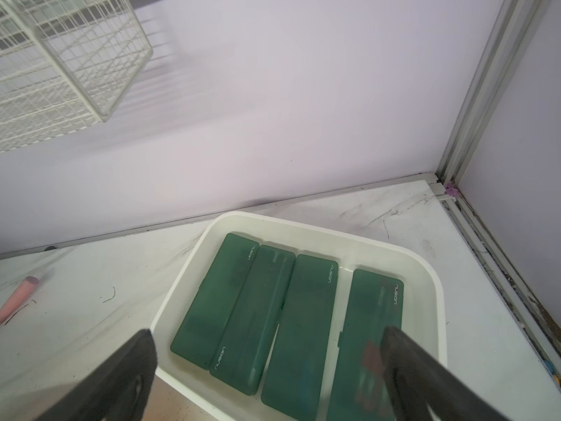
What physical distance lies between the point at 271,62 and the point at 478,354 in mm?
445

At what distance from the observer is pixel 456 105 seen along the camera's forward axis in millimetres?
410

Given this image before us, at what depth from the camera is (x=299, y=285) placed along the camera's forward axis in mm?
374

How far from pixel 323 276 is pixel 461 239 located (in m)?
0.230

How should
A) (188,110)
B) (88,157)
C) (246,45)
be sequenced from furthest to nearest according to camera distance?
1. (88,157)
2. (188,110)
3. (246,45)

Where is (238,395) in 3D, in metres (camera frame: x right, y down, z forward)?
(-0.059, 0.237, 0.328)

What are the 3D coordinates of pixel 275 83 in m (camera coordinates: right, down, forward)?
(-0.009, -0.180, 0.356)

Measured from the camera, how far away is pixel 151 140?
0.405 metres

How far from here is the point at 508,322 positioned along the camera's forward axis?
0.329 metres

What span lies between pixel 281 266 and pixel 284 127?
221 mm

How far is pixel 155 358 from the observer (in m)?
0.097

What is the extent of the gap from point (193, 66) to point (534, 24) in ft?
1.417

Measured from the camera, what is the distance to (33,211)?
506 mm

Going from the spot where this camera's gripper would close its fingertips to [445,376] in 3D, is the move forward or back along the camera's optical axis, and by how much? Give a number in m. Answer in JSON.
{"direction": "back", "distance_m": 0.024}

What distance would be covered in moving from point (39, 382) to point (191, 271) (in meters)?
0.316

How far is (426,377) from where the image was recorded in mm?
74

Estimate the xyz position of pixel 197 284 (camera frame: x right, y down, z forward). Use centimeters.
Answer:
(-14.4, 11.7, 39.7)

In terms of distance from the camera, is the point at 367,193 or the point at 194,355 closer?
the point at 194,355

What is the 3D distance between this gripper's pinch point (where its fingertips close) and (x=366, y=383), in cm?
26.7

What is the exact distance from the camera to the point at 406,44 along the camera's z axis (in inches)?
13.21

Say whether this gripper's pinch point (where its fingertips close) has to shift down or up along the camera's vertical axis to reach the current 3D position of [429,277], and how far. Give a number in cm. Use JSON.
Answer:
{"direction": "down", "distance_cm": 2.9}

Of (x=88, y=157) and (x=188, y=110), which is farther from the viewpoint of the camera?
(x=88, y=157)

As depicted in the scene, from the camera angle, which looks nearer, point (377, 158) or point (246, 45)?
point (246, 45)

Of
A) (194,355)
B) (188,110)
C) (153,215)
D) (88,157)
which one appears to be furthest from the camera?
(153,215)

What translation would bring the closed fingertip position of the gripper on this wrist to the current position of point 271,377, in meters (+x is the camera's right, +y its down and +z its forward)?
(-0.007, 0.152, 0.214)

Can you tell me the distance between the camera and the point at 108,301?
445 mm

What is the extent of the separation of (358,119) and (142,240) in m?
0.507
